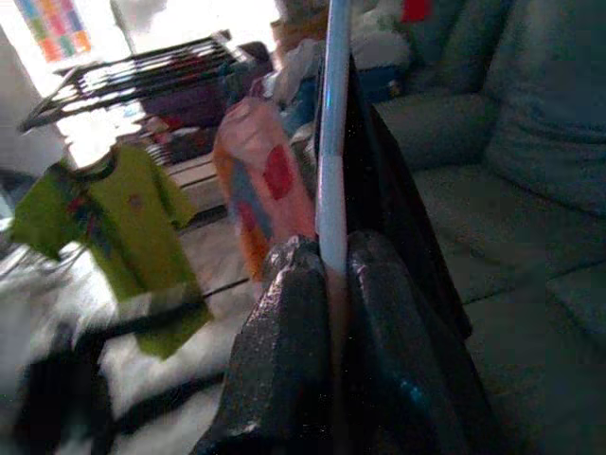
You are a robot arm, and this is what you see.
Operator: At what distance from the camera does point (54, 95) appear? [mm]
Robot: about 1064 mm
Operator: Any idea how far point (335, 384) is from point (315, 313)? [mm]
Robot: about 15 mm
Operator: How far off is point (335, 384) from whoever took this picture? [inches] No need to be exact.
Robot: about 3 in
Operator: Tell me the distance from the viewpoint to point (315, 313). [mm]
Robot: about 64 mm
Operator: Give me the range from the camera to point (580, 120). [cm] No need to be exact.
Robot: about 81 cm
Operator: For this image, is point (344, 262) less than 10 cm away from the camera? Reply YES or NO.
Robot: YES
